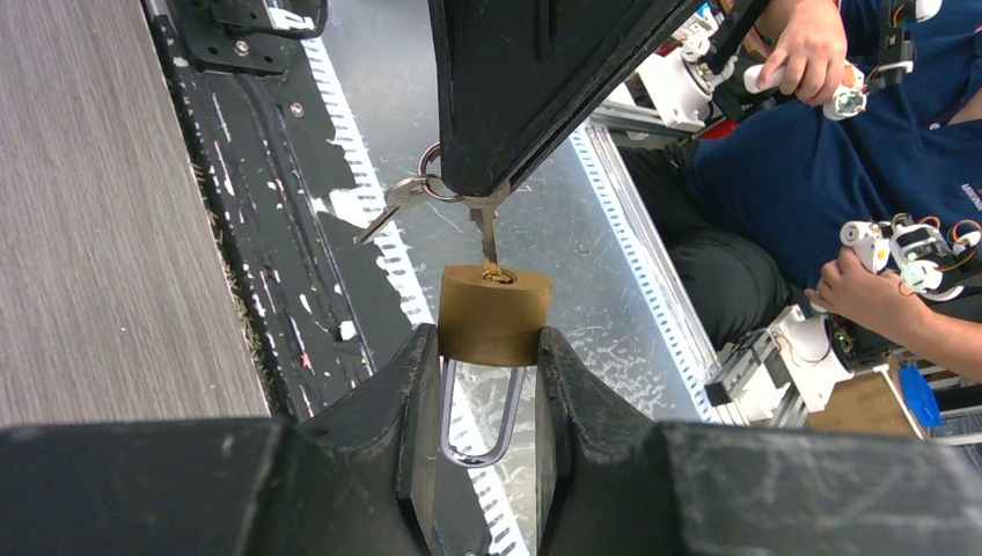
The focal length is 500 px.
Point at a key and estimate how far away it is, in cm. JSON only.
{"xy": [407, 196], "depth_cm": 12.2}
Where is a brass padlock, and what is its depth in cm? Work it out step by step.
Pixel: (492, 304)
Endpoints: (439, 311), (545, 323)
Size in pixels = √((545 − 439)² + (323 − 311)²) = 107 px
Actual size ≈ 2.9 cm
Distance = focal length × actual size / size in pixels = 500 × 2.9 / 107 = 13.6 cm
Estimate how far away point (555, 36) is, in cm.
9.7
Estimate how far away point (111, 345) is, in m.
0.253
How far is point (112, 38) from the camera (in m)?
0.314
